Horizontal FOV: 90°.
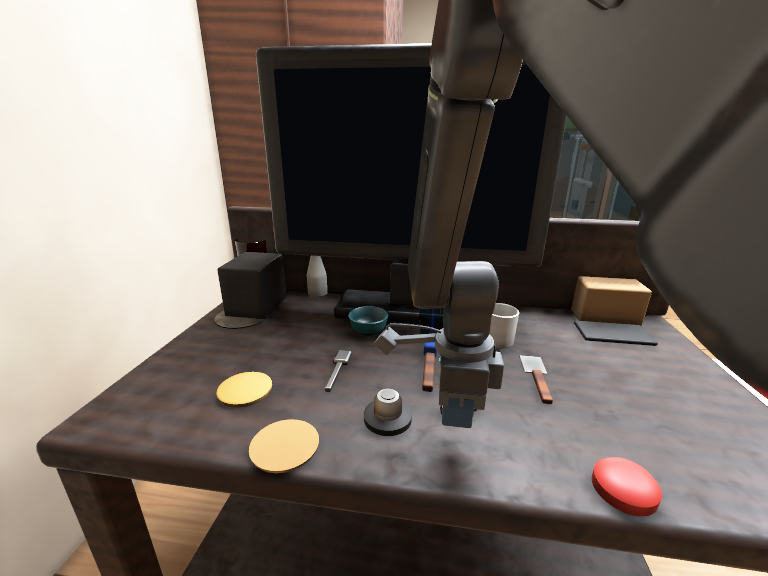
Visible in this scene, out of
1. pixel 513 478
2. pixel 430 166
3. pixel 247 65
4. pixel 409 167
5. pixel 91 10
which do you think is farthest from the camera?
pixel 247 65

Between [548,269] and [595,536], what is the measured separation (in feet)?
1.925

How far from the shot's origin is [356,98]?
73.5 cm

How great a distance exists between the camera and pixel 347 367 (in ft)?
2.279

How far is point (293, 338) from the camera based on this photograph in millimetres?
791

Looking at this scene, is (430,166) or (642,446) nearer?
(430,166)

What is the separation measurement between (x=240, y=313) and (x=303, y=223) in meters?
0.251

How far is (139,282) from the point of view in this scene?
124.4 cm

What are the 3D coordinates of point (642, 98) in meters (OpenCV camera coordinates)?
(0.050, -0.037, 0.074)

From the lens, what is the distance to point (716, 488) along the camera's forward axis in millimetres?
462

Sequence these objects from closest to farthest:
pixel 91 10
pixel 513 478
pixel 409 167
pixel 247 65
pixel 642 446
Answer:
pixel 513 478, pixel 642 446, pixel 409 167, pixel 91 10, pixel 247 65

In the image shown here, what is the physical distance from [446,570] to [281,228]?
2.731ft

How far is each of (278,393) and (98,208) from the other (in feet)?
2.875

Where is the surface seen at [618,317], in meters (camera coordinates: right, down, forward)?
(0.517, 0.065, 0.841)

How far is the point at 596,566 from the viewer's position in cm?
83.5

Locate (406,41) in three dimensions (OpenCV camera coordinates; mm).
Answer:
(163, -1784, 2760)

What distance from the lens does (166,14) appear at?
128.6cm

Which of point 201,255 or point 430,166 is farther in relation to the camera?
point 201,255

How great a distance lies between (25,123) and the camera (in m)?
0.878

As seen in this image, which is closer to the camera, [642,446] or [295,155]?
[642,446]

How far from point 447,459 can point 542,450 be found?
13.2 centimetres

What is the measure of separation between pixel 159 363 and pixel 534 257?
764 millimetres

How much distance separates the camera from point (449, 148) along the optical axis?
0.905 ft
